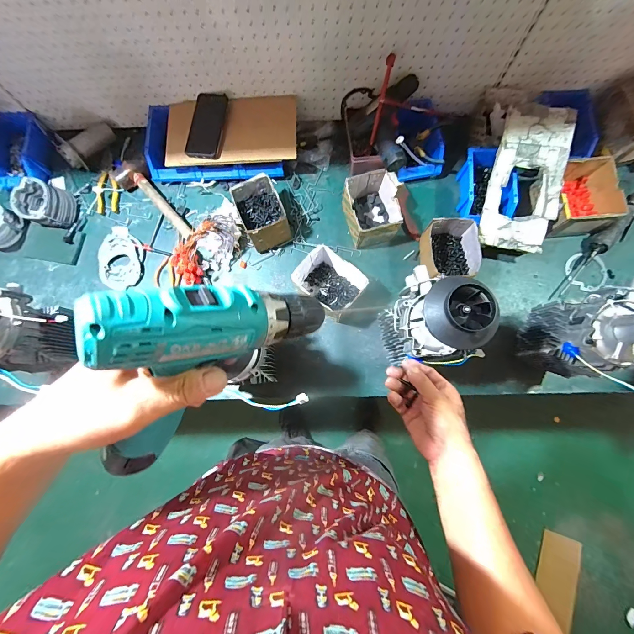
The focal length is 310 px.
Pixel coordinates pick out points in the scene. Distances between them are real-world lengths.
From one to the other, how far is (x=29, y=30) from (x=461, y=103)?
3.214ft

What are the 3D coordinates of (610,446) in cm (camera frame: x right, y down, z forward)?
(121.3, 53.5, 127.7)

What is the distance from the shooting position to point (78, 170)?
0.839 m

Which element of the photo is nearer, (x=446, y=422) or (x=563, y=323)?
(x=446, y=422)

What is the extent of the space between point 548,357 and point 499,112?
2.004ft

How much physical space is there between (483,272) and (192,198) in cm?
77.5

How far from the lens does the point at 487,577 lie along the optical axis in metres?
0.324

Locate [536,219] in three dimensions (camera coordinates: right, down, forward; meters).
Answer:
(0.503, -0.225, 0.710)

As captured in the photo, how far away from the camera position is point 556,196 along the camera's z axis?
0.697 m

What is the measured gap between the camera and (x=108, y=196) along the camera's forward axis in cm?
82.3

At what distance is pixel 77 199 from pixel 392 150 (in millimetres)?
819

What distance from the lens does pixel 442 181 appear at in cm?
84.4

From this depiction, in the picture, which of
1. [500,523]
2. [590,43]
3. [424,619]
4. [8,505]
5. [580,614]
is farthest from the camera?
[580,614]

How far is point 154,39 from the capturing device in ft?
2.143

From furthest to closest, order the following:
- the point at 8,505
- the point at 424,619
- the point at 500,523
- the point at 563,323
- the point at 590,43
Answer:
1. the point at 590,43
2. the point at 563,323
3. the point at 500,523
4. the point at 8,505
5. the point at 424,619

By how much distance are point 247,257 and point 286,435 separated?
833 mm

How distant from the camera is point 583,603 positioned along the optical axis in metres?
1.254

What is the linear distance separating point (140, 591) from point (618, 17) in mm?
1133

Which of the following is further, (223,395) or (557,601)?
(557,601)

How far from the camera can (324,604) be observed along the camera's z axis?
0.190m

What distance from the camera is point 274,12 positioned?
23.58 inches

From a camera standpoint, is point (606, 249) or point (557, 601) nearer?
point (606, 249)

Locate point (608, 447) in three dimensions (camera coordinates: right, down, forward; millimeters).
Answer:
(1205, 539, 1277)
